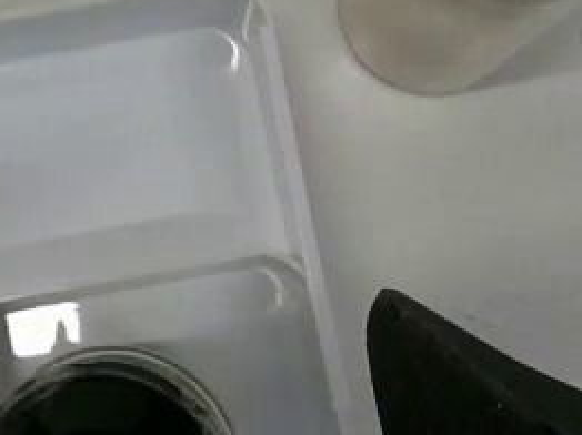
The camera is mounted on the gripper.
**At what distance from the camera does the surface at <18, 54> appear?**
Close to 0.296 m.

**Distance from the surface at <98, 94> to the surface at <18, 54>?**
Somewhere around 0.032 m.

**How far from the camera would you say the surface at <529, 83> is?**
0.321 m, roughly.

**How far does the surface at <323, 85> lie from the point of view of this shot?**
Roughly 0.312 m from the viewpoint.

